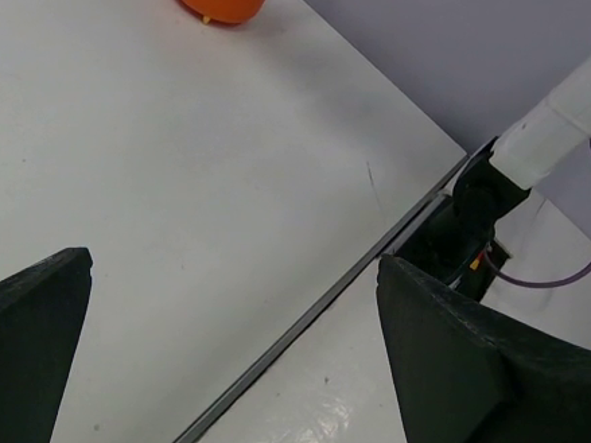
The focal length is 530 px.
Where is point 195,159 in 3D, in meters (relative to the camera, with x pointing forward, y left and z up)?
(0.576, 0.110, 0.068)

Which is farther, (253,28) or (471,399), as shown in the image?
(253,28)

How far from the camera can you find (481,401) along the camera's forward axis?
8.4cm

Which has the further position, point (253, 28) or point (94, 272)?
point (253, 28)

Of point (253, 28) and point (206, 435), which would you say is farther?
point (253, 28)

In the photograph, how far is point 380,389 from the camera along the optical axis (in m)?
0.518

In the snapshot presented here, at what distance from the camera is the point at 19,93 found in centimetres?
50.9

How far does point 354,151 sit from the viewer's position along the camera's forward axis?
725 mm

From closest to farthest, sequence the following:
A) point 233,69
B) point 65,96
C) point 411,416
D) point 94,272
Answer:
point 411,416 → point 94,272 → point 65,96 → point 233,69

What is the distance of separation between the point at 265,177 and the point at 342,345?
0.689 ft

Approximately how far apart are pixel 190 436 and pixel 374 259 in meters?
0.300

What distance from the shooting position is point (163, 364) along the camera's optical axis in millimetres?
431

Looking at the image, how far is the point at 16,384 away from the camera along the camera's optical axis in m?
0.102

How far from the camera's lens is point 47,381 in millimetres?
118

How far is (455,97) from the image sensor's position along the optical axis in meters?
0.882

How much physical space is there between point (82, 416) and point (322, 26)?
2.363ft

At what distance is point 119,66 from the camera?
0.599m

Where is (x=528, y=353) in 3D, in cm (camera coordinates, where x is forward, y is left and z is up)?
(8.1, -3.4, -1.9)

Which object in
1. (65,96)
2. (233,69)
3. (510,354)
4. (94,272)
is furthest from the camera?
(233,69)

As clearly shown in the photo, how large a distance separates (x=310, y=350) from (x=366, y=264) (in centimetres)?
14.9

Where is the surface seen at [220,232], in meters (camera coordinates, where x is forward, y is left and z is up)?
(0.536, 0.077, -0.011)

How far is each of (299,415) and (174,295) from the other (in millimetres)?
151

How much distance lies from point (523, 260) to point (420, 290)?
70.7 centimetres
